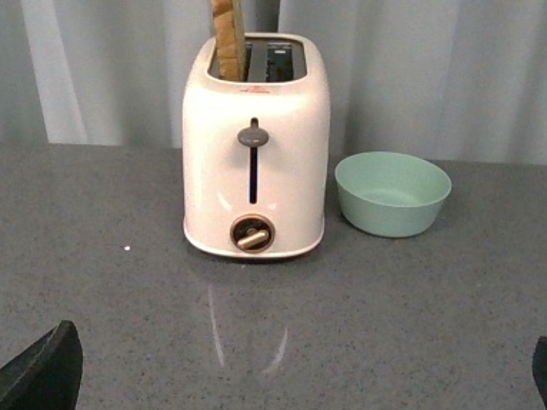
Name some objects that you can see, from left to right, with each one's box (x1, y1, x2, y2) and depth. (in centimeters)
1. cream toaster: [181, 33, 330, 259]; 45.8 cm
2. green bowl: [334, 151, 451, 237]; 65.1 cm

